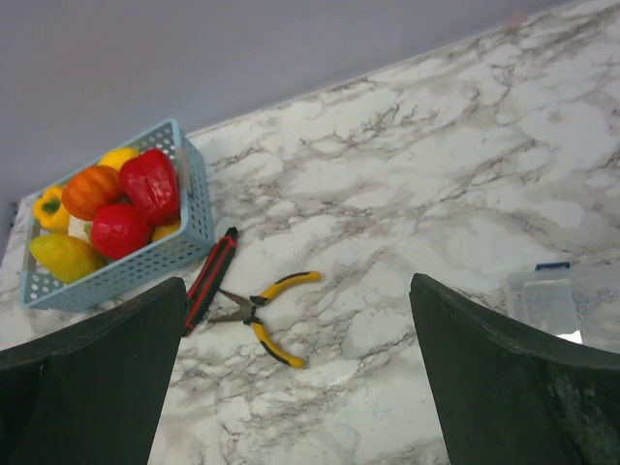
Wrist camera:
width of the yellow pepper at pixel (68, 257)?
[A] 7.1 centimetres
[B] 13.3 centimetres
A
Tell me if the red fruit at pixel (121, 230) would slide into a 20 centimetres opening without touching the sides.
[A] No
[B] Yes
B
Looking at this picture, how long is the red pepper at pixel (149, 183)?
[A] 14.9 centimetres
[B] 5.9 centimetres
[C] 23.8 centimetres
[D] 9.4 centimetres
D
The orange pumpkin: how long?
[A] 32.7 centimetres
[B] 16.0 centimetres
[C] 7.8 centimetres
C
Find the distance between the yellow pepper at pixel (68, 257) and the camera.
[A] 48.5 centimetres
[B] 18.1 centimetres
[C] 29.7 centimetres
A
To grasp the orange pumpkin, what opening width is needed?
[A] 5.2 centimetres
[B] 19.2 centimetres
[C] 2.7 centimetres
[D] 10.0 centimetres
A
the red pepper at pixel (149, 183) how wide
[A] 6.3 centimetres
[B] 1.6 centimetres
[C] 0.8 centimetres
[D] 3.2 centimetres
A
